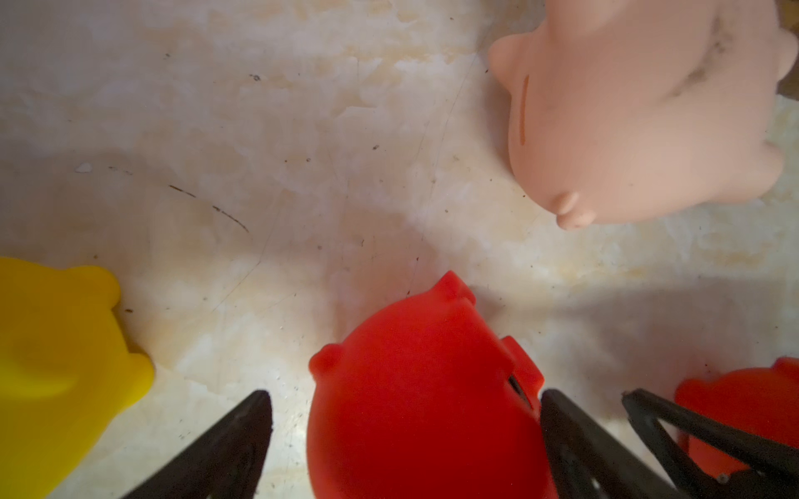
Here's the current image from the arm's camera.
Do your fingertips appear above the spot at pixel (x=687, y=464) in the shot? Yes.
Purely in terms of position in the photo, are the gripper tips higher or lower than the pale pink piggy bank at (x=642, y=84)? The gripper tips are lower in the photo.
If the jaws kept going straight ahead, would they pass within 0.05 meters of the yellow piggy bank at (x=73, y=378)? No.
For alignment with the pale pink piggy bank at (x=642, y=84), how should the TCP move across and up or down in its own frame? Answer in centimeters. Shift 9 centimeters right and 9 centimeters up.
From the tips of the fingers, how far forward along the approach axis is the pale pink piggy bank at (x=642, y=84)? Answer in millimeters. 56 millimeters.
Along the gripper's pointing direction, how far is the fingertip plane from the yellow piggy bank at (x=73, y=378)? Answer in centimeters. 1 centimeter.
